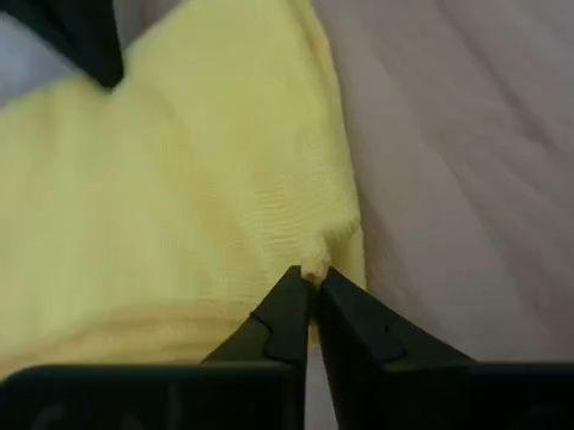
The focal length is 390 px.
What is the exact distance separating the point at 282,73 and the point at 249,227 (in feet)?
0.21

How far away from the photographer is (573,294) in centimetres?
9.7

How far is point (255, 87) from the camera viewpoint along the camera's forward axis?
15.9 centimetres

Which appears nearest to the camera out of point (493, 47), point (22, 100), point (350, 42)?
point (493, 47)

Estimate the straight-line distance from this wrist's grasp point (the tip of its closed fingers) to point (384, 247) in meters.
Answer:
0.03

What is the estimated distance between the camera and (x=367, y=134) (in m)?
0.14

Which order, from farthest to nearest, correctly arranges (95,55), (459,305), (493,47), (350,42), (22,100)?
(22,100) → (95,55) → (350,42) → (493,47) → (459,305)

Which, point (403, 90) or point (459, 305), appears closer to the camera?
point (459, 305)

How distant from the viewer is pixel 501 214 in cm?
11.0

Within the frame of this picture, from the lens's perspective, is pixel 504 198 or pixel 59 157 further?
pixel 59 157

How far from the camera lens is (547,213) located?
105 mm

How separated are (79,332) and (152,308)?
0.123 ft

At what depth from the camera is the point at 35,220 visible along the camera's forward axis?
0.19 meters

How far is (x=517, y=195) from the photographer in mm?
110

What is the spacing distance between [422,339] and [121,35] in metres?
0.23

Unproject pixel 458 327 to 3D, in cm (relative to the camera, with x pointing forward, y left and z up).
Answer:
(10.5, -4.6, -3.0)

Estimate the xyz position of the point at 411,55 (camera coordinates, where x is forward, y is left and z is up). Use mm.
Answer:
(138, -44, 56)

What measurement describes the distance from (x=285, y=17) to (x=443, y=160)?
3.59 inches

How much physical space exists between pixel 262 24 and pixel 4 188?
0.17 metres

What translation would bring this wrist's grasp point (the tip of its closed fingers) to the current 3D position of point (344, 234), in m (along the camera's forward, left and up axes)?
(0.014, -0.011, 0.014)

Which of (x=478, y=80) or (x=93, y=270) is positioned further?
(x=93, y=270)

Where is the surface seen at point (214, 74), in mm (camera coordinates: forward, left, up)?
(170, 32, 62)

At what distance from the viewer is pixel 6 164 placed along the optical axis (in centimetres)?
21.4

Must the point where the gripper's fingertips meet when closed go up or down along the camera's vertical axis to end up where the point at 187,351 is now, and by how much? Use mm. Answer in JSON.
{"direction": "down", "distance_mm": 28}

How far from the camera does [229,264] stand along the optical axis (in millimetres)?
139

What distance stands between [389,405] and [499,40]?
0.401 feet

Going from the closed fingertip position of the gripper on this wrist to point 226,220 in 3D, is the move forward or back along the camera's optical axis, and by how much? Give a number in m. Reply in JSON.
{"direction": "forward", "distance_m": 0.036}
